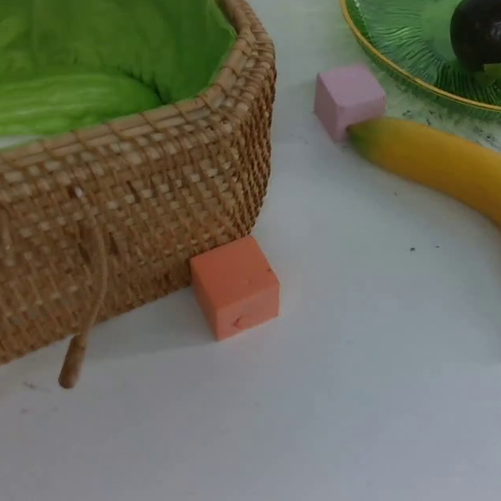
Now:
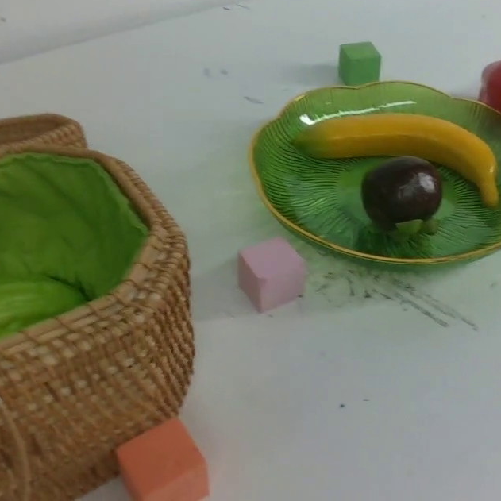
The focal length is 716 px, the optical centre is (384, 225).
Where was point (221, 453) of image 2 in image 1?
[288, 277]
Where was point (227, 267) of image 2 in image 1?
[303, 90]
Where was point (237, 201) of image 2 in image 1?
[315, 19]
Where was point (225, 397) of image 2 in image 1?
[295, 222]
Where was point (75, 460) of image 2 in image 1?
[148, 263]
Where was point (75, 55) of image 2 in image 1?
out of view
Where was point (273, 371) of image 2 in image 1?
[344, 203]
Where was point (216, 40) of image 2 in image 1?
out of view
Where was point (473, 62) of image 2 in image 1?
out of view
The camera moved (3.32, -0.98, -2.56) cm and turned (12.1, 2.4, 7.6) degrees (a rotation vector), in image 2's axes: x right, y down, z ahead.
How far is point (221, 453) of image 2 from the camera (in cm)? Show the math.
In image 1: (288, 277)
Lens distortion: small
With the camera's turn undone = (288, 277) rotated by (-12.1, -2.4, -7.6) degrees = (271, 449)
Disparity in x = 271 - 221 = 50 px
Pixels from centre = 271 - 384 = -113 px
Depth = (focal length × move right - pixels from centre × move ahead) / disparity = (716 × 3.32 - (-113) × (-2.56)) / 50 = (2377.12 - 289.28) / 50 = 2087.84 / 50 = 41.8 cm
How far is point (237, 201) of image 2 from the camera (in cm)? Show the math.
In image 1: (315, 19)
Lens distortion: small
With the camera's turn undone = (315, 19) rotated by (-12.1, -2.4, -7.6) degrees = (272, 187)
Disparity in x = 272 - 237 = 35 px
Pixels from centre = 272 - 384 = -112 px
Depth = (focal length × move right - pixels from centre × move ahead) / disparity = (716 × 3.32 - (-112) × (-2.56)) / 35 = (2377.12 - 286.72) / 35 = 2090.4 / 35 = 59.7 cm
